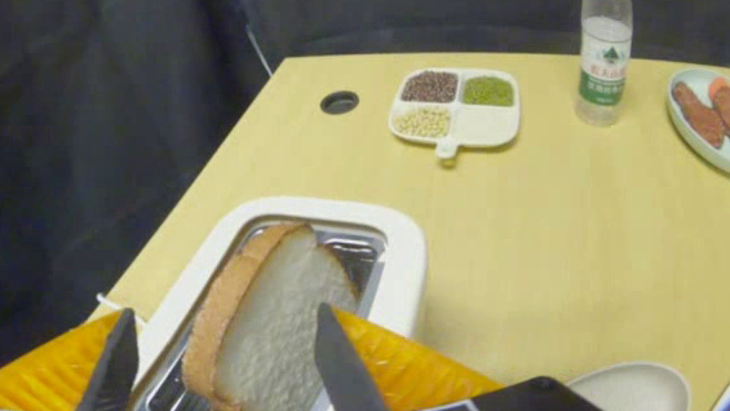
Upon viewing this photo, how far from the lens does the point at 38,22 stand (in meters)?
0.45

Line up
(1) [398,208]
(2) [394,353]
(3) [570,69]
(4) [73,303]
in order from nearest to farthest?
1. (2) [394,353]
2. (1) [398,208]
3. (3) [570,69]
4. (4) [73,303]

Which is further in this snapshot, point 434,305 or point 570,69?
point 570,69

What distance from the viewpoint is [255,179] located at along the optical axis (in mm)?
508

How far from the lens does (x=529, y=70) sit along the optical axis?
0.61 meters

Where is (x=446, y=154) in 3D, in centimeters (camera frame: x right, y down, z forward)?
(9.7, -6.4, 48.7)

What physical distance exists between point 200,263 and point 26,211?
57.0 cm

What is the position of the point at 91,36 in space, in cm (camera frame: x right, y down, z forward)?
(-45.2, -33.0, 55.5)

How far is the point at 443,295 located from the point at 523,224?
0.12 m

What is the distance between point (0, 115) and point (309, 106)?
1.619 ft

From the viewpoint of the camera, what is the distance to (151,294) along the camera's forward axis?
0.38 metres

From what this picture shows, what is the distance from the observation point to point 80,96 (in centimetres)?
57.8

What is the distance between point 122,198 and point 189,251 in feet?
1.34

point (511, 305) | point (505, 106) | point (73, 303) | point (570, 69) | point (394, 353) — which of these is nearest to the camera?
point (394, 353)

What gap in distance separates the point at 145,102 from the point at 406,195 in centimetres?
54.6

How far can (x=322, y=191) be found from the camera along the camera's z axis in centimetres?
48.2

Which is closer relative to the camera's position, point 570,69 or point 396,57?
point 570,69

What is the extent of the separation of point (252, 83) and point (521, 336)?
814 millimetres

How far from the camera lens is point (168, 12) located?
625 millimetres

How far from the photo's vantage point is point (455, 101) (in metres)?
0.55

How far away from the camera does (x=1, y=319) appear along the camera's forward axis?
1.744 ft

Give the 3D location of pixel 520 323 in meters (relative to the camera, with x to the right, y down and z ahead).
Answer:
(0.139, 0.115, 0.335)

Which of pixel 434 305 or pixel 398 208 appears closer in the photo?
pixel 434 305
